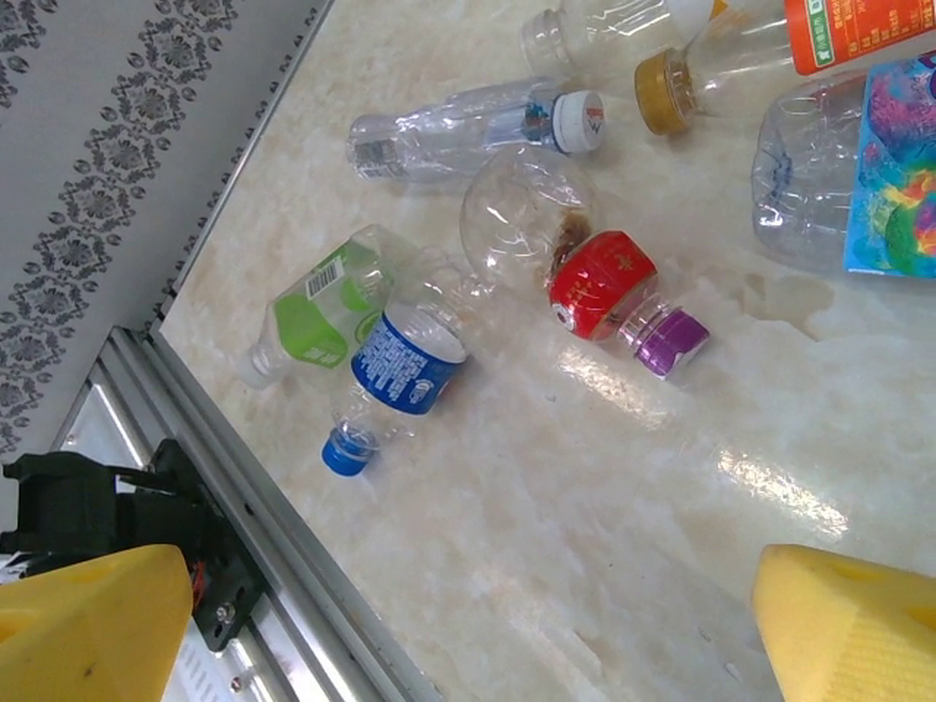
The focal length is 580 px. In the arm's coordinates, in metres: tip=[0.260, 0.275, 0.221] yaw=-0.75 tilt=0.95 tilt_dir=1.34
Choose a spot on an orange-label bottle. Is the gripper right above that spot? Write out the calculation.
Orange-label bottle: at (834, 32)
Going straight down, the gripper lands at: (735, 559)
Gap right in the picture ≈ 0.080 m
Gap up in the picture ≈ 0.209 m
Picture right, in the arm's axes = (cos(yaw), sin(yaw)) = (cos(-0.75), sin(-0.75)) = (0.732, -0.682)
Picture up, in the arm's axes = (-sin(yaw), cos(yaw)) = (0.682, 0.732)
Move = gap right * picture right + gap up * picture up = 0.080 * (0.732, -0.682) + 0.209 * (0.682, 0.732) = (0.201, 0.098) m
New position = tip + move = (0.260, 0.275) + (0.201, 0.098) = (0.461, 0.373) m
Distance to move = sqrt(0.201^2 + 0.098^2) = 0.224 m
Lined up (within 0.02 m)? 0.224 >= 0.02, so no
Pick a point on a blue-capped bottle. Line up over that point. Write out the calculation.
Blue-capped bottle: at (414, 351)
Going straight down, the gripper lands at: (735, 559)
Gap right in the picture ≈ -0.141 m
Gap up in the picture ≈ 0.112 m
Picture right, in the arm's axes = (cos(yaw), sin(yaw)) = (cos(-0.75), sin(-0.75)) = (0.732, -0.682)
Picture up, in the arm's axes = (-sin(yaw), cos(yaw)) = (0.682, 0.732)
Move = gap right * picture right + gap up * picture up = -0.141 * (0.732, -0.682) + 0.112 * (0.682, 0.732) = (-0.027, 0.178) m
New position = tip + move = (0.260, 0.275) + (-0.027, 0.178) = (0.233, 0.453) m
Distance to move = sqrt((-0.027)^2 + 0.178^2) = 0.180 m
Lined up before the move (within 0.02 m)? 0.180 >= 0.02, so no
